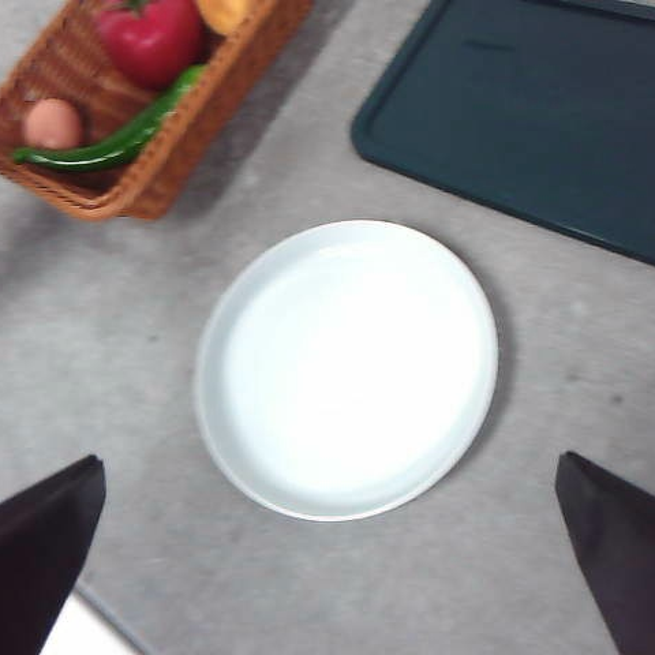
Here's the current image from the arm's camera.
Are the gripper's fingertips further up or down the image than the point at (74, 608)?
up

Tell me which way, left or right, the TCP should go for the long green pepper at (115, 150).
left

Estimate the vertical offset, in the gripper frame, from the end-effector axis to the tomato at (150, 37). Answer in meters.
0.11 up

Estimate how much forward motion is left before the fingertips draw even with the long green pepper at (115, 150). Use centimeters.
35

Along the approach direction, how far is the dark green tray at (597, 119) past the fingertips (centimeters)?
30

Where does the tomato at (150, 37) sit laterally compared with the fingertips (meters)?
0.14 to the left

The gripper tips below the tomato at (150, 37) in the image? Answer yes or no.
yes

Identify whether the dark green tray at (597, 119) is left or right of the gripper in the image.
right

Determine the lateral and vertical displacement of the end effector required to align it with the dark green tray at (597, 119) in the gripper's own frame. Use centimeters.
17 to the right, 5 up

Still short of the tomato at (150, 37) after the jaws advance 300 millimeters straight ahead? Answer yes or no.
yes

